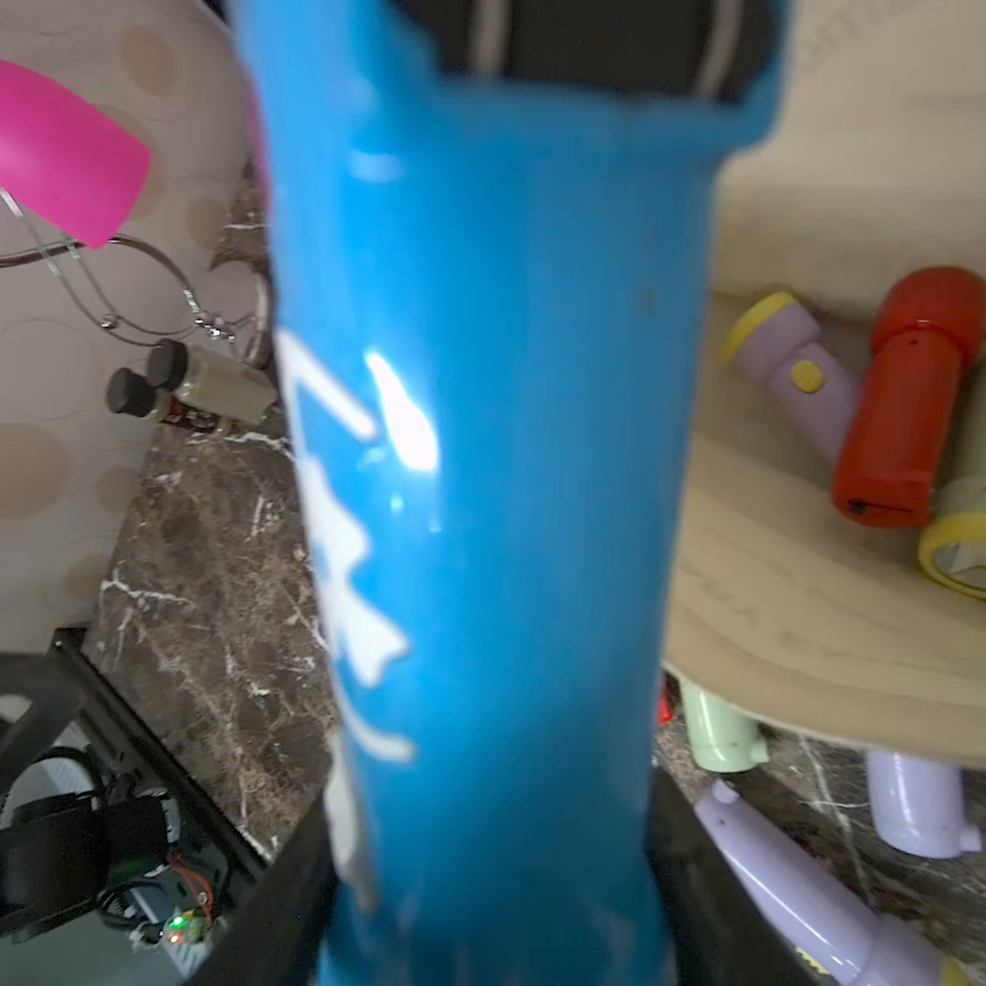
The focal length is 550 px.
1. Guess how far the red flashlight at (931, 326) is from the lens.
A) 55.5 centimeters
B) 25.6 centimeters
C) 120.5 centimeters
B) 25.6 centimeters
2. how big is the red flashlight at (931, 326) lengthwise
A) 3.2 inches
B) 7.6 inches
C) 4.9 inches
C) 4.9 inches
